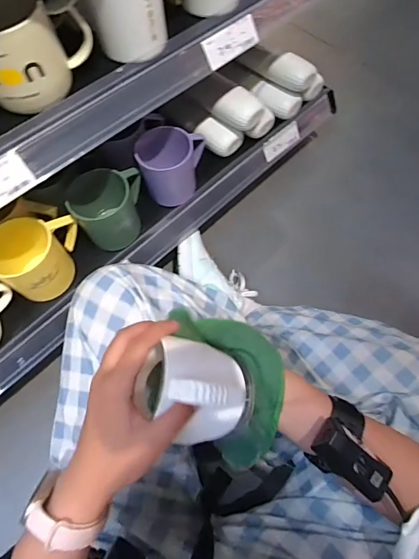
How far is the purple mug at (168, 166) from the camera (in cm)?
59.4
